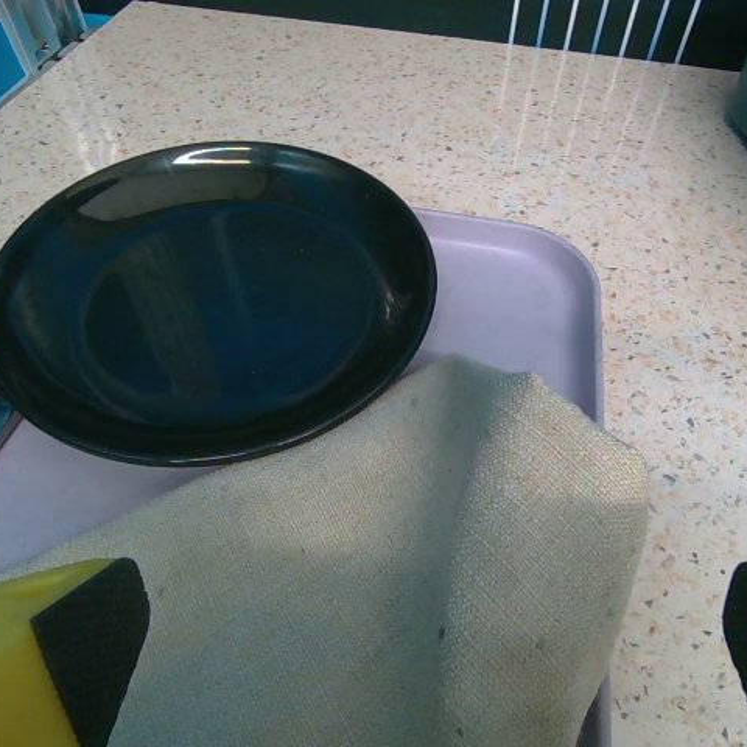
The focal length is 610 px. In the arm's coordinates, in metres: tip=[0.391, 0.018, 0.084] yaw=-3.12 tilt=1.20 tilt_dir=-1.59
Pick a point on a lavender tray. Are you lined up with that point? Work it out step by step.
Lavender tray: pixel (528, 296)
Spot straight below the gripper: (421, 660)
Offset right in the picture ≈ 0.042 m
Offset up in the picture ≈ 0.146 m
Picture right, in the arm's axes = (cos(yaw), sin(yaw)) = (cos(-3.12), sin(-3.12)) = (-1.000, -0.022)
Picture up, in the arm's axes = (-sin(yaw), cos(yaw)) = (0.022, -1.000)
Move = offset right × picture right + offset up × picture up = 0.042 × (-1.000, -0.022) + 0.146 × (0.022, -1.000) = (-0.039, -0.147) m
Goal = tip + move = (0.391, 0.018) + (-0.039, -0.147) = (0.352, -0.129) m
Length of the move = √((-0.039)² + (-0.147)²) = 0.152 m
Lined up (within 0.02 m)? 0.152 ≥ 0.02, so no
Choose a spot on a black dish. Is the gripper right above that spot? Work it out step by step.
Black dish: pixel (210, 296)
Spot straight below the gripper: (421, 660)
Offset right in the picture ≈ -0.077 m
Offset up in the picture ≈ 0.131 m
Picture right, in the arm's axes = (cos(yaw), sin(yaw)) = (cos(-3.12), sin(-3.12)) = (-1.000, -0.022)
Picture up, in the arm's axes = (-sin(yaw), cos(yaw)) = (0.022, -1.000)
Move = offset right × picture right + offset up × picture up = -0.077 × (-1.000, -0.022) + 0.131 × (0.022, -1.000) = (0.080, -0.129) m
Goal = tip + move = (0.391, 0.018) + (0.080, -0.129) = (0.471, -0.111) m
Length of the move = √(0.080² + (-0.129)²) = 0.152 m
Lined up (within 0.02 m)? 0.152 ≥ 0.02, so no
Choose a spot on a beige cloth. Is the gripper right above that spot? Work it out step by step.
Beige cloth: pixel (396, 576)
Spot straight below the gripper: (421, 660)
Offset right in the picture ≈ -0.006 m
Offset up in the picture ≈ 0.023 m
Picture right, in the arm's axes = (cos(yaw), sin(yaw)) = (cos(-3.12), sin(-3.12)) = (-1.000, -0.022)
Picture up, in the arm's axes = (-sin(yaw), cos(yaw)) = (0.022, -1.000)
Move = offset right × picture right + offset up × picture up = -0.006 × (-1.000, -0.022) + 0.023 × (0.022, -1.000) = (0.007, -0.023) m
Goal = tip + move = (0.391, 0.018) + (0.007, -0.023) = (0.398, -0.005) m
Length of the move = √(0.007² + (-0.023)²) = 0.024 m
Lined up (within 0.02 m)? 0.024 ≥ 0.02, so no
